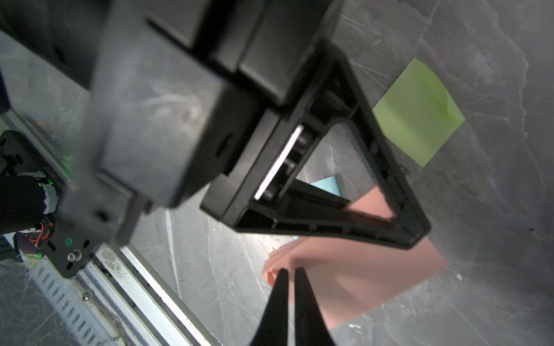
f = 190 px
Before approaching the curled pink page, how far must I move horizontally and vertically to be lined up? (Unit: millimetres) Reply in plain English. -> Approximately 34mm to the right and 4mm up.
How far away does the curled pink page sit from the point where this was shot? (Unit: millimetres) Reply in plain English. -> The curled pink page sits about 93mm away.
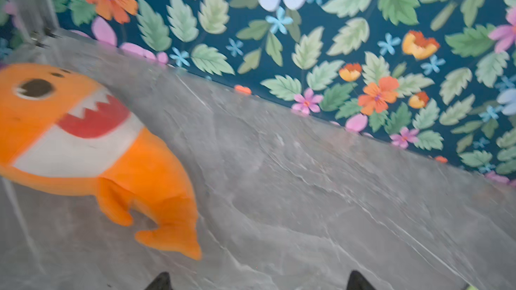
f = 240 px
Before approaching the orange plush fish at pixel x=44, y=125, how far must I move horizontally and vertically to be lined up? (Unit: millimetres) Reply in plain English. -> Approximately 169mm to the left and 22mm up.
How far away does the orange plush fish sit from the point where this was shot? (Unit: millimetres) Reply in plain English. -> The orange plush fish sits about 182mm away.
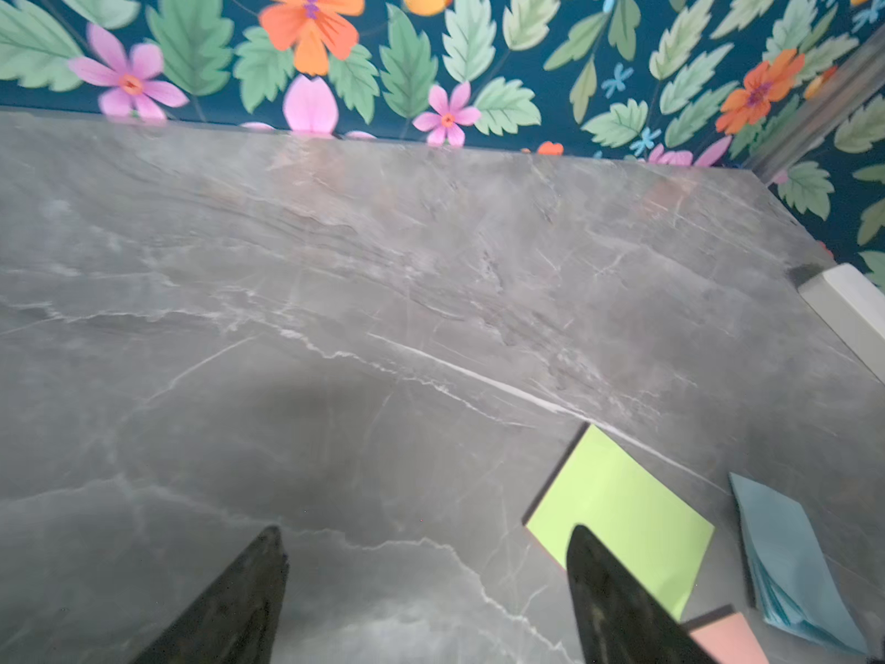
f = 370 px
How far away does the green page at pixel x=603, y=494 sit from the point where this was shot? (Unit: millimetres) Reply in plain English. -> The green page sits about 206mm away.
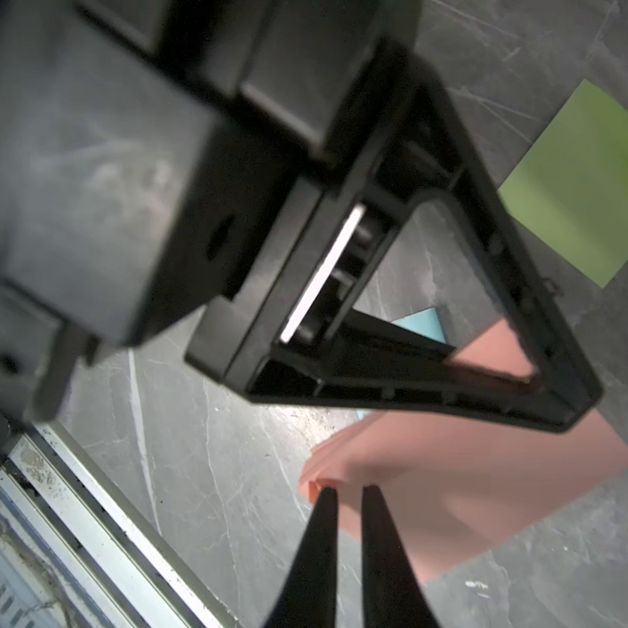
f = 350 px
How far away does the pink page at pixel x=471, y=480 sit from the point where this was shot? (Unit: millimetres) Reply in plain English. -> The pink page at pixel x=471, y=480 sits about 95mm away.
